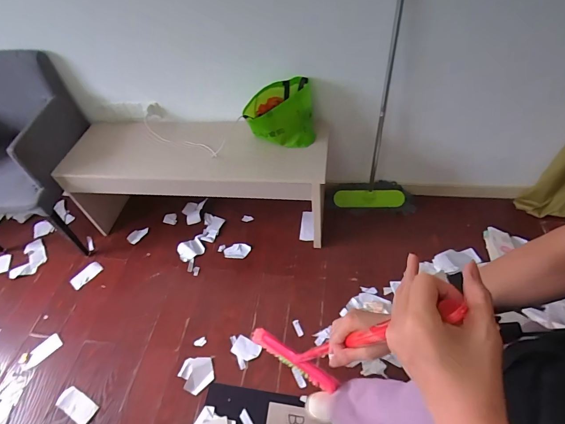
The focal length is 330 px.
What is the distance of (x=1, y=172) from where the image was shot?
167.5cm

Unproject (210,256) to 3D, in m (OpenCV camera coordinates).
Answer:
(-0.373, 0.231, 1.694)

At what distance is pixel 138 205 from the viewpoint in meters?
1.81

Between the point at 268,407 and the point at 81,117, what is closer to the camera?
the point at 268,407

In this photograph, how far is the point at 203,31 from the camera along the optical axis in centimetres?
115.1

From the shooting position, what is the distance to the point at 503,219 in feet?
5.50

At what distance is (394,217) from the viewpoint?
70.51 inches

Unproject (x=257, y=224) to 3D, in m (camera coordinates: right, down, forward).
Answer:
(-0.138, 0.067, 1.785)

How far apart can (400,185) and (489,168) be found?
474mm

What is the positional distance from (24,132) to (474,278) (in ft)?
5.55

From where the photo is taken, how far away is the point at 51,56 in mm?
1532

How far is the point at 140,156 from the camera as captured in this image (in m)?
1.47

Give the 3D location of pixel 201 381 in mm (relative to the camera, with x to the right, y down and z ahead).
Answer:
(-319, 672, 1288)

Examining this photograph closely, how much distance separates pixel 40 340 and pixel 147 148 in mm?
985

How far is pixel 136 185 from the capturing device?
145.1 cm

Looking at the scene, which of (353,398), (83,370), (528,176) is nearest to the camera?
(353,398)

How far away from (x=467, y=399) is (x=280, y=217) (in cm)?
155.9

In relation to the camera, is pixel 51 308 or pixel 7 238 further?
pixel 7 238

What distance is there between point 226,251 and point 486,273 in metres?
1.40

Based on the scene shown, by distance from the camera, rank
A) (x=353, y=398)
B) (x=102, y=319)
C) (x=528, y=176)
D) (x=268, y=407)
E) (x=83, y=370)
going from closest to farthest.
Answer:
(x=353, y=398) → (x=268, y=407) → (x=83, y=370) → (x=102, y=319) → (x=528, y=176)

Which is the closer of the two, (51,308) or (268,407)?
(268,407)

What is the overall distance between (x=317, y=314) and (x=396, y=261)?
0.48 metres

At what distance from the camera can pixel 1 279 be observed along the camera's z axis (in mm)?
1723
